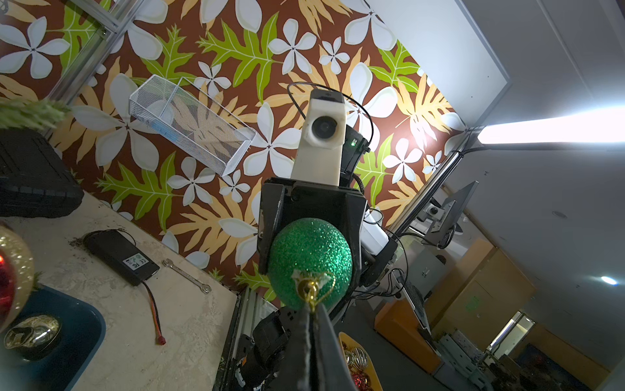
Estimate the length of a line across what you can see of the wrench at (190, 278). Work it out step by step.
Physical size ≈ 15.2 cm
Edge pixels: (163, 260), (210, 291)
Size in the image = √((210 − 163)² + (291 − 260)²) = 56 px
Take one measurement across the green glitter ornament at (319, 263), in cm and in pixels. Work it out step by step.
Physical size ≈ 5.2 cm
Edge pixels: (268, 263), (351, 263)
Size in the image = 351 − 268 = 83 px
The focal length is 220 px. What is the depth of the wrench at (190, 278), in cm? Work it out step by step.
Distance = focal length × physical size ÷ size in the image = 220 × 15.2 ÷ 56 = 59.7 cm
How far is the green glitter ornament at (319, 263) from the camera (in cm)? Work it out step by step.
Distance = focal length × physical size ÷ size in the image = 220 × 5.2 ÷ 83 = 13.8 cm
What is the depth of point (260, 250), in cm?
14.6
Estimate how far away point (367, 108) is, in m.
0.735
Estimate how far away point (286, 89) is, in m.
0.692
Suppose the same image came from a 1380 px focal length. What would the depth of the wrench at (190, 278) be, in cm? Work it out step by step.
Distance = focal length × physical size ÷ size in the image = 1380 × 15.2 ÷ 56 = 374.6 cm
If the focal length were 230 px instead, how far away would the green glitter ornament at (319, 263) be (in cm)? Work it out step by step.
Distance = focal length × physical size ÷ size in the image = 230 × 5.2 ÷ 83 = 14.4 cm
